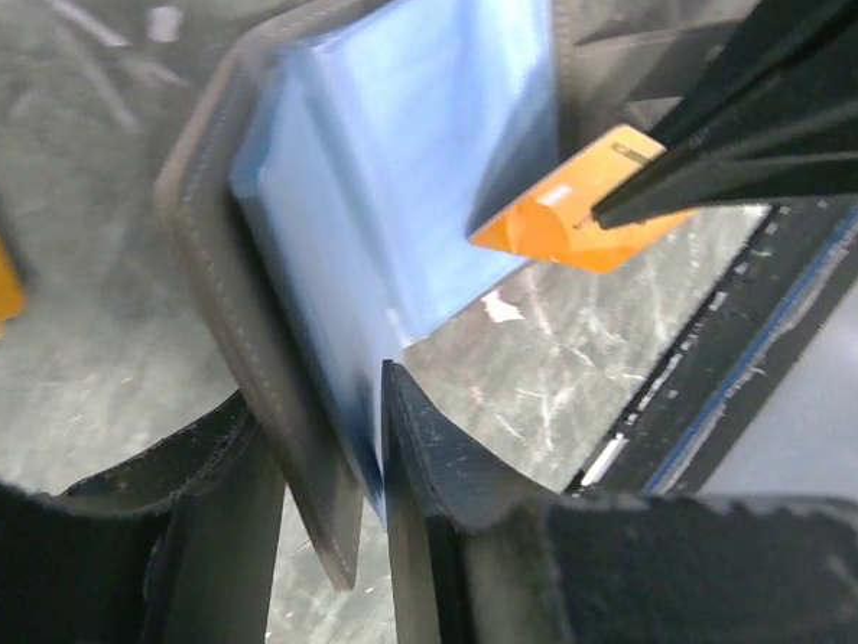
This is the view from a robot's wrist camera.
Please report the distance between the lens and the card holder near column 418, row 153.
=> Looking through the camera, the card holder near column 418, row 153 is about 6.5 inches away.
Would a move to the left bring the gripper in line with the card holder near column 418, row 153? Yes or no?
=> no
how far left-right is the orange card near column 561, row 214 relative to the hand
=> Lining my fingers up with the orange card near column 561, row 214 takes a sideways move of 2.5 inches right.
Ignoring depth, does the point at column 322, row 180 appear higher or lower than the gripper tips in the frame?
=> In the frame, the point at column 322, row 180 appears higher than the gripper tips.
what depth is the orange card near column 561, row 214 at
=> Along the camera's viewing axis, the orange card near column 561, row 214 is 7.3 inches out.
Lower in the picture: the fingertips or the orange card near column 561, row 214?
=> The fingertips are lower in the picture.
